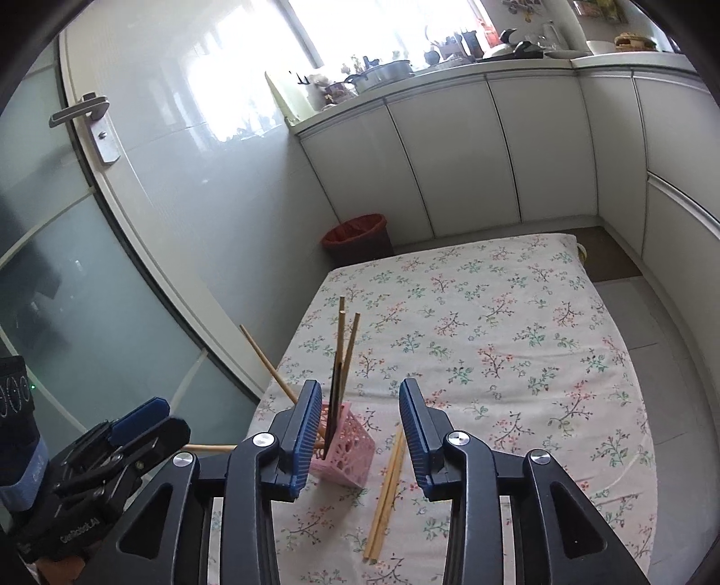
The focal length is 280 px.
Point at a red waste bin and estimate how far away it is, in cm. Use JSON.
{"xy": [358, 240], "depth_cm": 93.6}
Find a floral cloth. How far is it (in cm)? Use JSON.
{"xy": [506, 336], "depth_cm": 37.9}
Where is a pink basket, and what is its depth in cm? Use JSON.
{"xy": [346, 465], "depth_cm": 27.1}
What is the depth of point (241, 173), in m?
0.699
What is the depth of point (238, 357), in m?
0.506
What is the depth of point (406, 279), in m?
0.582
